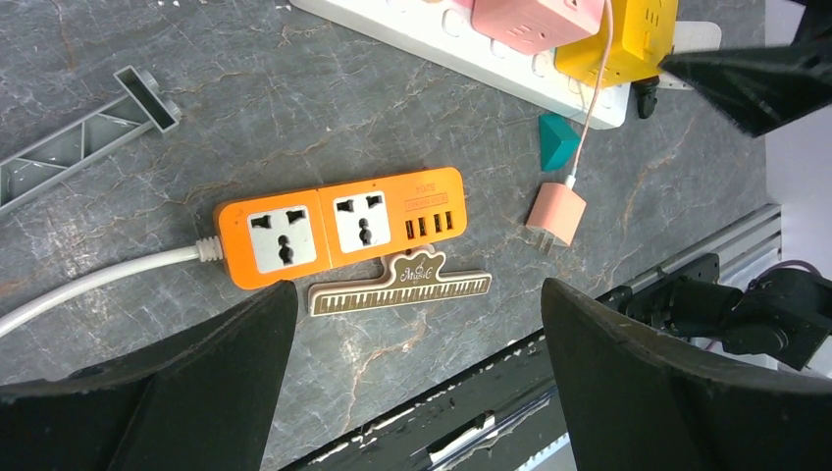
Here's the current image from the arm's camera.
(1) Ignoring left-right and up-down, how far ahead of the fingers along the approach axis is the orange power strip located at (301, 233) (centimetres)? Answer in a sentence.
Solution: Along where the gripper points, the separation between its tips and the orange power strip located at (301, 233) is 7.7 cm.
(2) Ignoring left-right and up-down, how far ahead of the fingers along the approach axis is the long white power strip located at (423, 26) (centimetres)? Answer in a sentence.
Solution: Along where the gripper points, the separation between its tips and the long white power strip located at (423, 26) is 19.6 cm.
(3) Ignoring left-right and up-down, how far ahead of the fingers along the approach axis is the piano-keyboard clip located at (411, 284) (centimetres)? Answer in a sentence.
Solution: Along where the gripper points, the separation between its tips and the piano-keyboard clip located at (411, 284) is 8.8 cm.
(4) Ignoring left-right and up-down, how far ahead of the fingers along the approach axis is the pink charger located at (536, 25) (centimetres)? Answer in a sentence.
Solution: Along where the gripper points, the separation between its tips and the pink charger located at (536, 25) is 19.1 cm.
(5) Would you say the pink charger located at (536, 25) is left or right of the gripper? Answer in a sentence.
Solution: The pink charger located at (536, 25) lies to the gripper's right.
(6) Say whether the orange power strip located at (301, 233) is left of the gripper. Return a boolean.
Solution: True
